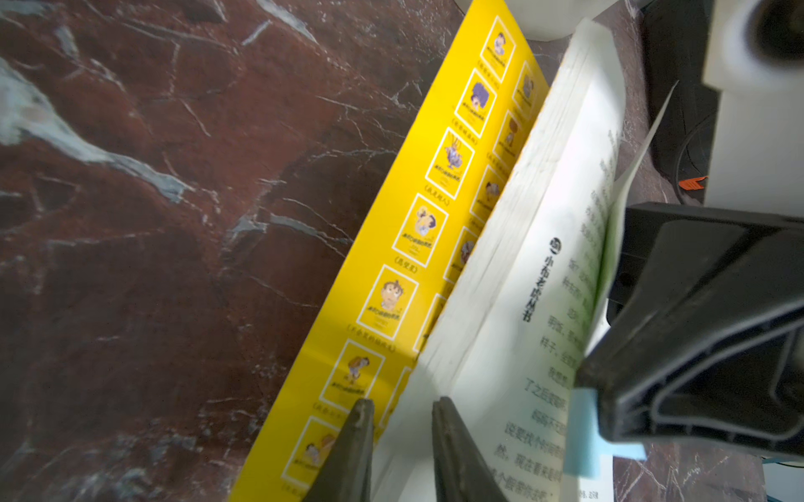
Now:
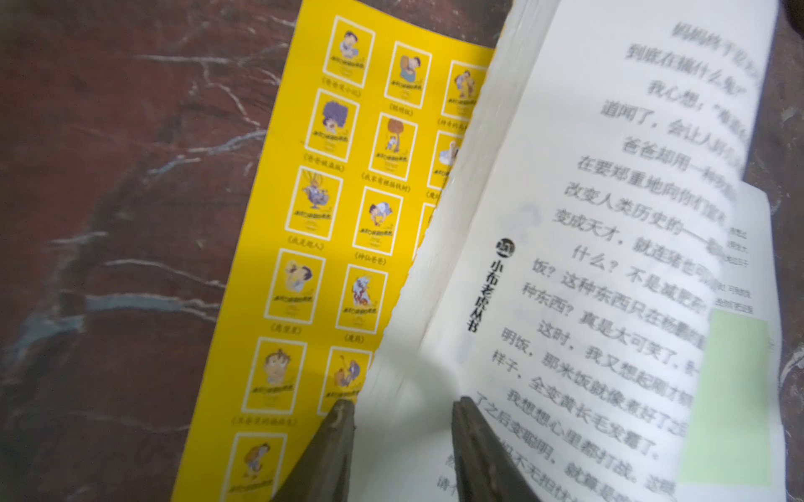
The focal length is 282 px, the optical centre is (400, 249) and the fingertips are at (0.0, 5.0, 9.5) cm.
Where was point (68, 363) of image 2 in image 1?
[254, 248]
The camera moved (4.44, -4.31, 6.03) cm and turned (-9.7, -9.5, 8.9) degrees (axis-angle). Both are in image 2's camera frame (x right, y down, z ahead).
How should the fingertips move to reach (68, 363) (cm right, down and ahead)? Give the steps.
In image 1: (254, 248)
Lens distortion: small
Corrected for the turn = (254, 248) rotated by (9.7, 9.5, -8.9) degrees = (306, 220)
Shift in x = 306 - 68 = 238 px
Pixels from centre = 306 - 400 = -94 px
Depth = (focal length * move right - pixels from centre * move ahead) / shift = (282 * 4.44 - (-94) * 6.03) / 238 = (1252.08 - (-566.82)) / 238 = 1818.9 / 238 = 7.6 cm
Right of the camera ≈ -9.0 cm
Down from the camera ≈ 2.9 cm
Offset = (right, down, depth) - fingertips = (-9.0, 2.9, 7.6) - (0.0, 5.0, 9.5) = (-9.0, -2.1, -1.9) cm
Would closing now pinch that exact spot? no
